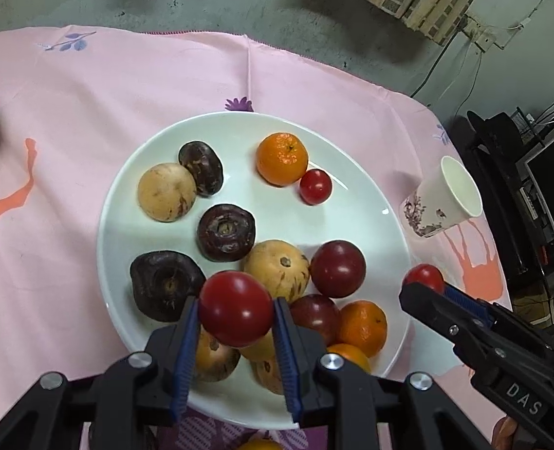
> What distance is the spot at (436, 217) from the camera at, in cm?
~28.5cm
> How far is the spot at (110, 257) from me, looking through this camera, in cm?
~15.9cm
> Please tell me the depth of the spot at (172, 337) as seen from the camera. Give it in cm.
~8.7cm
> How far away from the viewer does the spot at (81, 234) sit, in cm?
~17.8cm
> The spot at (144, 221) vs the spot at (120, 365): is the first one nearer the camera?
no
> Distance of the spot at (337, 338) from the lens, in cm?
~19.6cm
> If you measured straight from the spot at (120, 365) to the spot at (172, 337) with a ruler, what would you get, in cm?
~2.1cm
